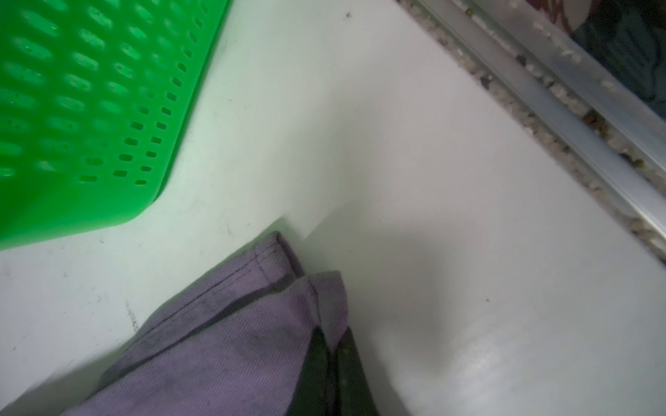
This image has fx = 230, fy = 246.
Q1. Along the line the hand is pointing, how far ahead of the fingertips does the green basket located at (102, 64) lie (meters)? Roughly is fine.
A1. That'd be 0.03 meters.

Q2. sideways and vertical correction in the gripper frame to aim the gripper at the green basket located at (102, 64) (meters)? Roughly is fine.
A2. Move the gripper 0.08 meters to the left and 0.09 meters up.

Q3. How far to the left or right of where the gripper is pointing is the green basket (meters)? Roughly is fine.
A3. Roughly 0.08 meters to the left.

